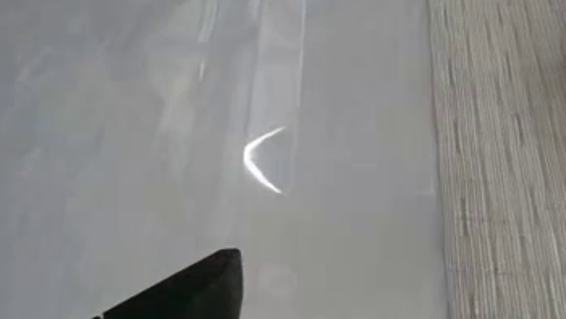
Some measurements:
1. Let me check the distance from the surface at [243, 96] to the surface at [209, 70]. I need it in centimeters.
Around 2.9 centimeters.
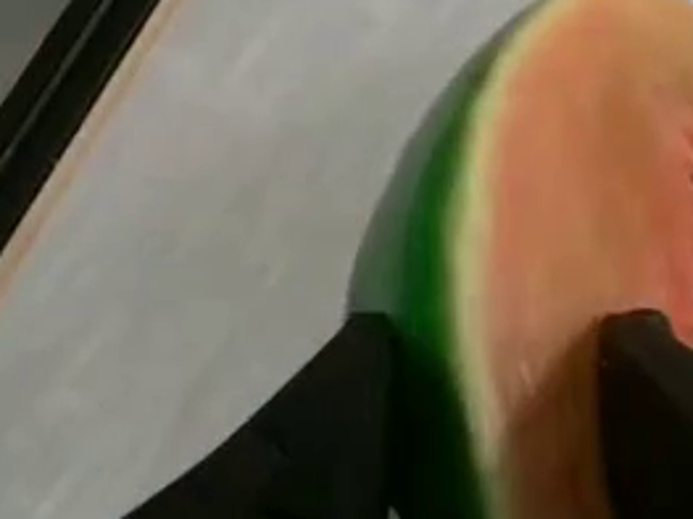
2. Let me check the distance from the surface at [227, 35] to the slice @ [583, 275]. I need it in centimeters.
Around 9.6 centimeters.
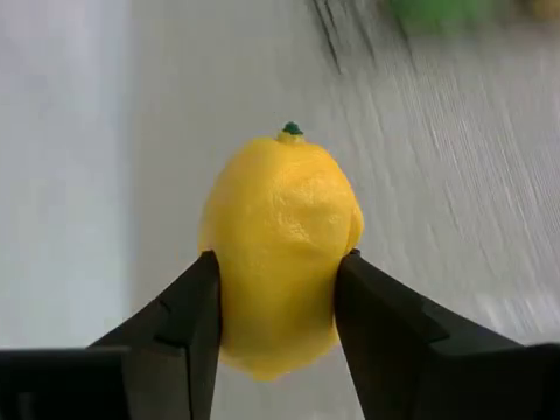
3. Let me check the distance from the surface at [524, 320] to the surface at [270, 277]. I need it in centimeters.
Around 22.4 centimeters.
